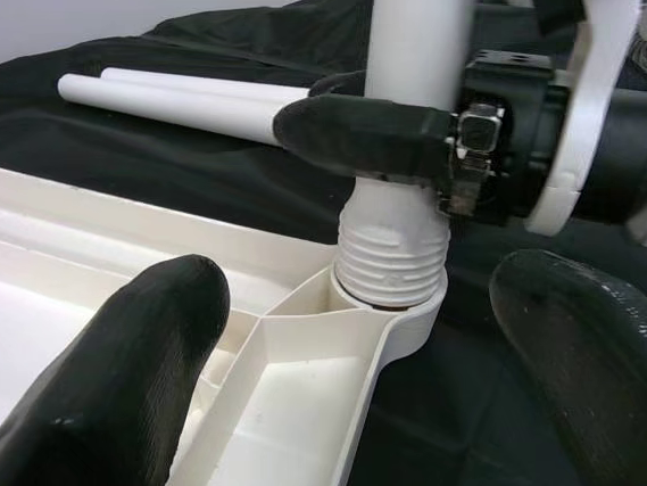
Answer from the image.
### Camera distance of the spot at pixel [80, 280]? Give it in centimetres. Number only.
26.9

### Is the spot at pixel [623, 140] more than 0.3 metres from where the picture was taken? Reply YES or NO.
NO

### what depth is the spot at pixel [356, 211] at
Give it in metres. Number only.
0.221

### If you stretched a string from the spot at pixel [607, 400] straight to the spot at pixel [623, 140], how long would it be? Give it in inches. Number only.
4.5

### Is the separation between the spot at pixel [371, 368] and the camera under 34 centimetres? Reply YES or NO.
YES

